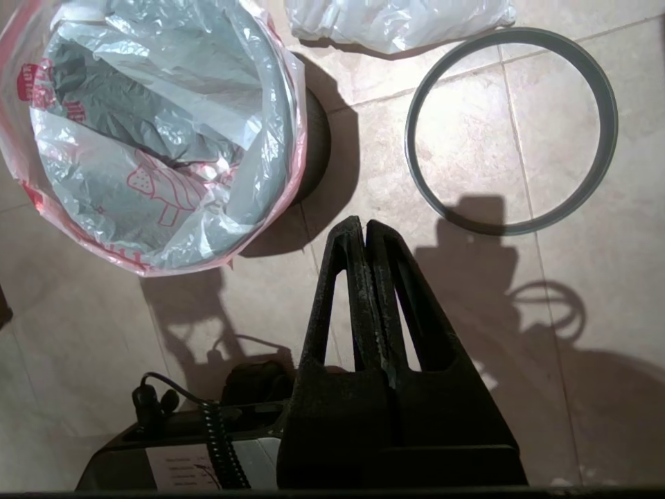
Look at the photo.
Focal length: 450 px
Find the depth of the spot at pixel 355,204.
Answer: 0.641 metres.
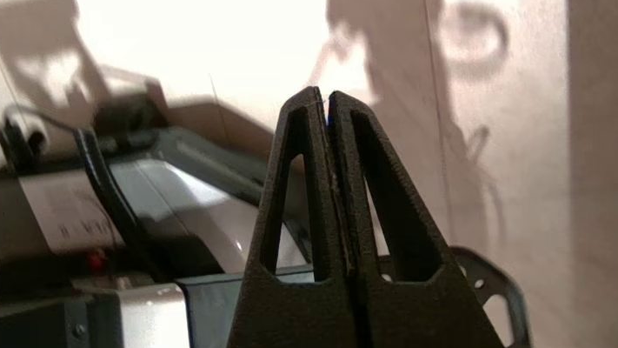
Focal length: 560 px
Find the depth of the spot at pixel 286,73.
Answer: 0.778 metres.
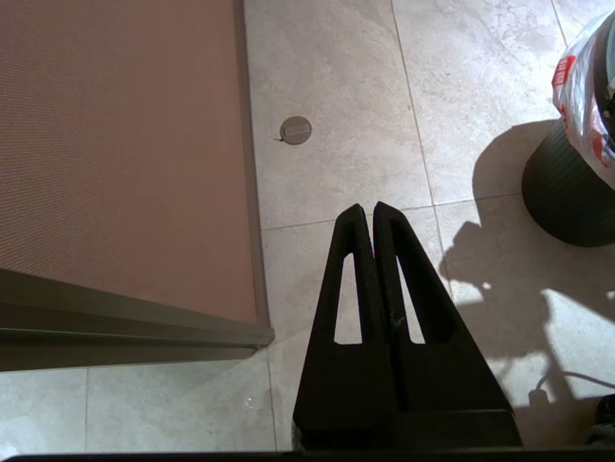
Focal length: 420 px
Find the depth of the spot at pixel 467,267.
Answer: 0.672 metres.
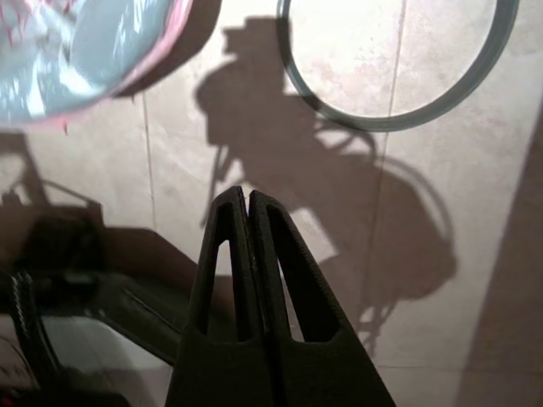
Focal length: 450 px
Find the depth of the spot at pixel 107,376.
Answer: 0.425 metres.
